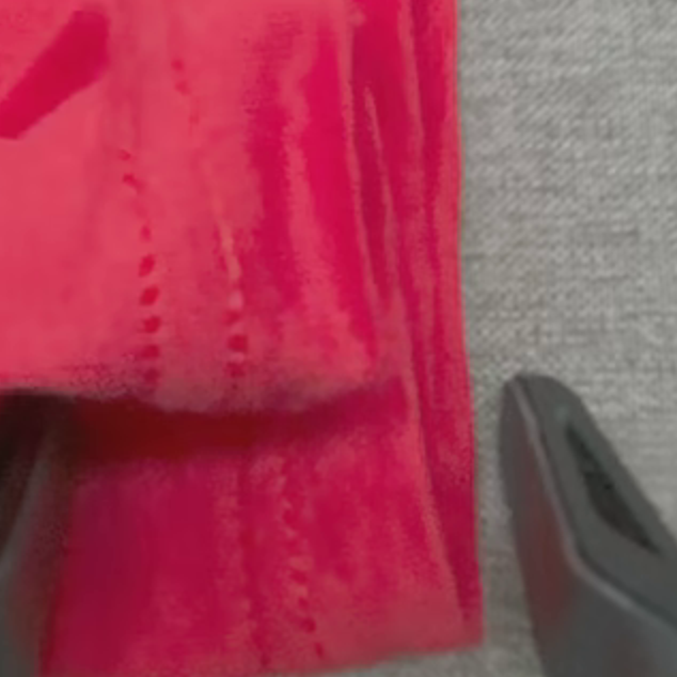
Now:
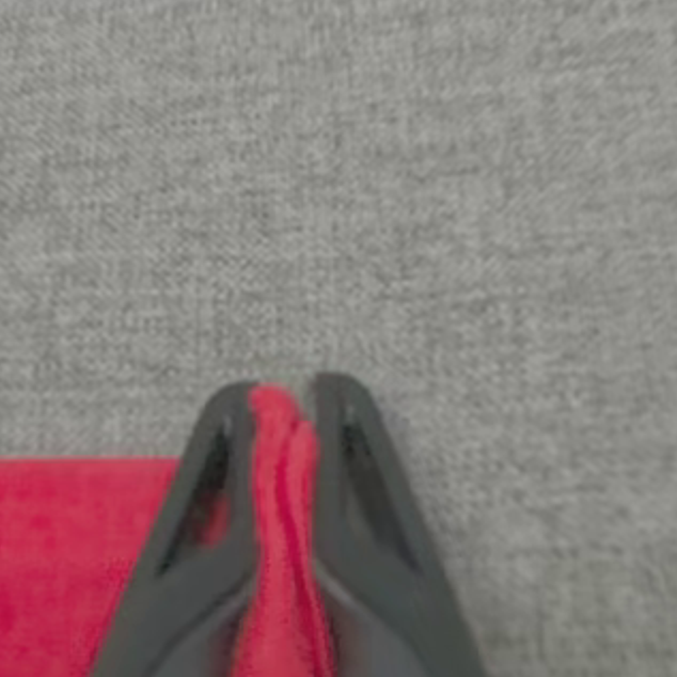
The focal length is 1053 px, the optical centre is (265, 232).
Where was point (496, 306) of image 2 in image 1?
out of view
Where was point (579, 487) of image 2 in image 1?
out of view
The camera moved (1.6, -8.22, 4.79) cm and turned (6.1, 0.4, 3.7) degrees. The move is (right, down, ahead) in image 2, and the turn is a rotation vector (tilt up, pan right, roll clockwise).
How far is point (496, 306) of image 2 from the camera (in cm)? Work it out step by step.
Same point in image 1: out of view, so can't triangulate
Depth by eye ≈ 9.3 cm
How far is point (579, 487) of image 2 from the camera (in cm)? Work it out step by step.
Same point in image 1: out of view, so can't triangulate
Depth by eye ≈ 8.3 cm
